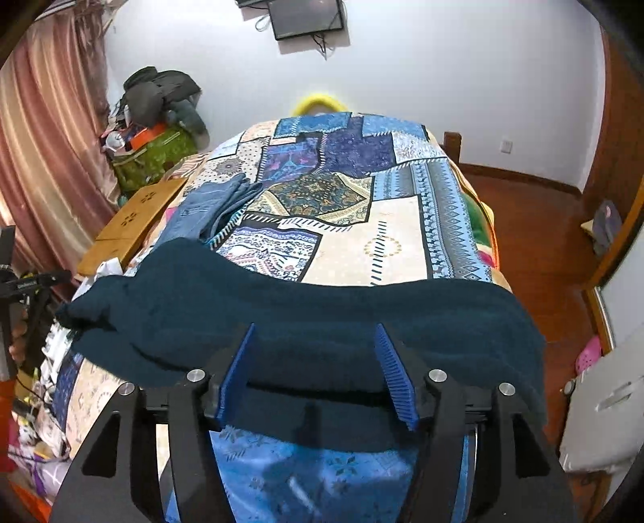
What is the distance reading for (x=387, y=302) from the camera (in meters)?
0.250

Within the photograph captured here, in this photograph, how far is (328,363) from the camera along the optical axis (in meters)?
0.186

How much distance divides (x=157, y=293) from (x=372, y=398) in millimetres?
281

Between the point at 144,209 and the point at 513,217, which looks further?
the point at 513,217

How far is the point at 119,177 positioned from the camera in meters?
1.417

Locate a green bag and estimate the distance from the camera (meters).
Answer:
(157, 157), 1.296 meters

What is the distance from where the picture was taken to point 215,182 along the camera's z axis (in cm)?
69.6

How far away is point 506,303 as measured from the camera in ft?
0.693

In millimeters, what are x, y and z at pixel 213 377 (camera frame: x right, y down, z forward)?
(-36, 39, 75)

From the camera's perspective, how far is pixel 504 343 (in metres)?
0.183

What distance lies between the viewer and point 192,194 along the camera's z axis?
58.2cm

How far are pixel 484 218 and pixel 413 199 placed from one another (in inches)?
5.40

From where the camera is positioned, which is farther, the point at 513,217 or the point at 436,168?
the point at 513,217

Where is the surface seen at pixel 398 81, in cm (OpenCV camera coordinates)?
(48.5, -107.9, 109.2)

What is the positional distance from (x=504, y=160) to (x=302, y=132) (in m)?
1.491

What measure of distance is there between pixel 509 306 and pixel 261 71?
169.1 centimetres

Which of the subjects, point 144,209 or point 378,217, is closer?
point 378,217

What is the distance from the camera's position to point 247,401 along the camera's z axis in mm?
183
